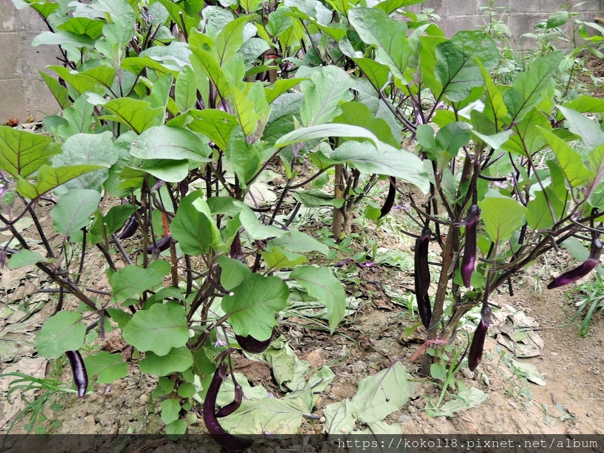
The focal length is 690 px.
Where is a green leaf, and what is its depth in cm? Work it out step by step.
Position in the image: (383, 161)
Edges: (324, 150), (426, 174)
Span in pixels = √((426 - 324)² + (174 - 150)²) = 105 px
Real span ≈ 20.9 cm
Depth = focal length · real span / span in pixels = 690 · 20.9 / 105 = 137.3 cm
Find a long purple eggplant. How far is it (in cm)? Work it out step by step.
Position in the image: (422, 278)
Edges: (423, 229), (426, 327)
Span in pixels = √((426 - 423)² + (327 - 229)²) = 98 px
Real span ≈ 25.7 cm
Depth = focal length · real span / span in pixels = 690 · 25.7 / 98 = 180.9 cm
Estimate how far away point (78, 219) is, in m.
1.450
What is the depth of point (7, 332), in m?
2.218
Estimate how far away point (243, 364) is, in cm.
201.2
